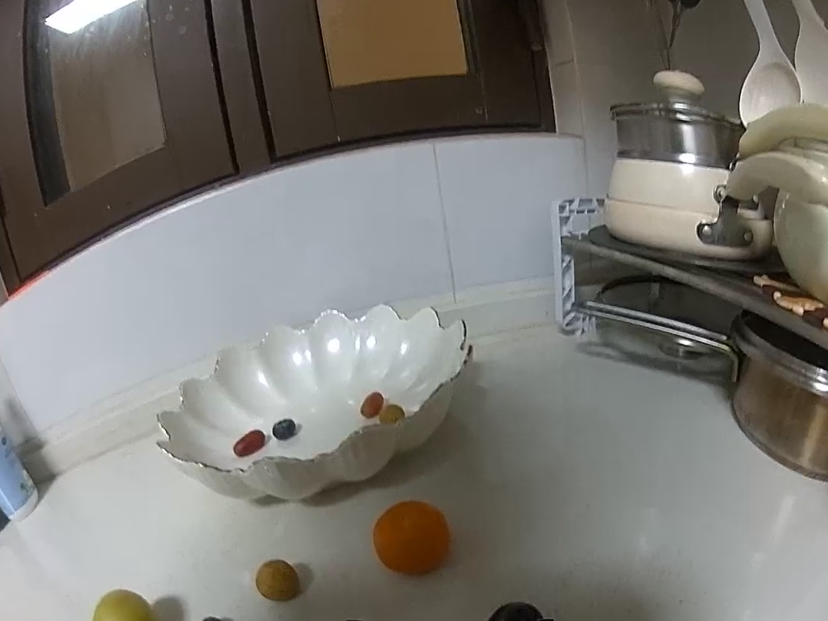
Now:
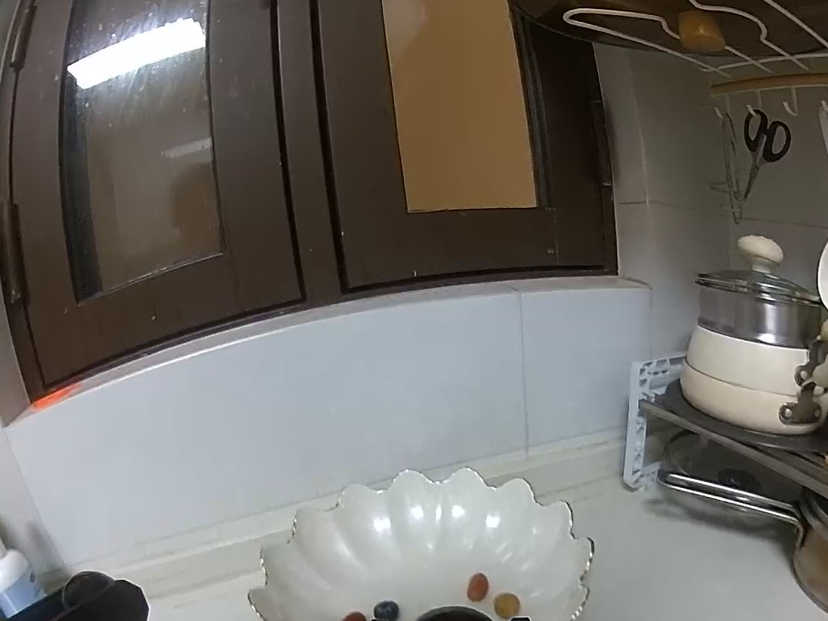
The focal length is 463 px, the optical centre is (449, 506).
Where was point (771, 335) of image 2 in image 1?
[688, 154]
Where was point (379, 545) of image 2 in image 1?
[297, 376]
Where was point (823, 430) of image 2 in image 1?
[761, 260]
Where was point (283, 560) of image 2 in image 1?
[200, 390]
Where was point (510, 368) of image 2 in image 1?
[429, 213]
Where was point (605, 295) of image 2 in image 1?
[531, 146]
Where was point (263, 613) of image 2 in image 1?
[171, 433]
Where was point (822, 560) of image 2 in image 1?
[760, 392]
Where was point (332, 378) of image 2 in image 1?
[255, 232]
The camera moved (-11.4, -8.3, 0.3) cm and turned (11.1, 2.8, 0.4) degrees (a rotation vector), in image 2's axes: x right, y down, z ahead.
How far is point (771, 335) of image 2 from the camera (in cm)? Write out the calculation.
Match in image 1: (688, 154)
Lens distortion: too large to triangulate
Depth by eye ≈ 33.0 cm
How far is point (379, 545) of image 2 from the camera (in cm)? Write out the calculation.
Match in image 1: (297, 376)
Lens distortion: too large to triangulate
Depth by eye ≈ 47.4 cm
